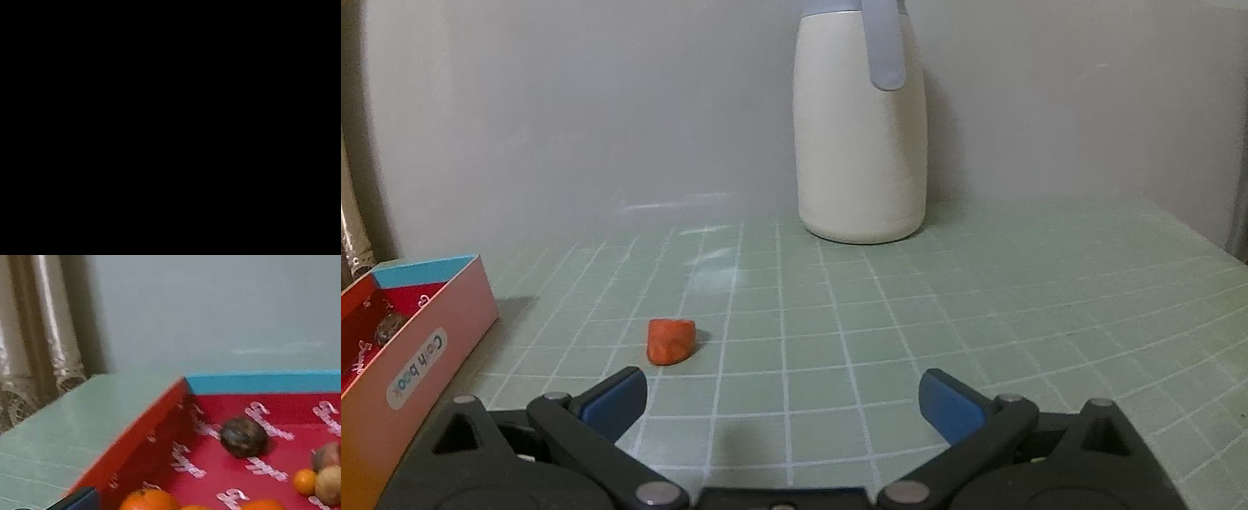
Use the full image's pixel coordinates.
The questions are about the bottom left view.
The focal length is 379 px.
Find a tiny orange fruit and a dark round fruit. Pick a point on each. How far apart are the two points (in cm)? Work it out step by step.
Tiny orange fruit: at (304, 481), depth ≈ 26.4 cm
Dark round fruit: at (244, 436), depth ≈ 32.6 cm
Difference across the image ≈ 4.9 cm
Depth difference = 32.6 - 26.4 = 6.2 cm
Straight-line distance = √(difference across the image² + depth difference²) = √(4.9² + 6.2²) = 7.9 cm
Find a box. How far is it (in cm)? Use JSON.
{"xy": [145, 439], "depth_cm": 30.3}
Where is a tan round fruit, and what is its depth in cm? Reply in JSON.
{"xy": [333, 484], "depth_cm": 24.5}
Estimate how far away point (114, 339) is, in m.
0.70
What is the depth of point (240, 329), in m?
0.61
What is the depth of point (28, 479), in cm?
33.7
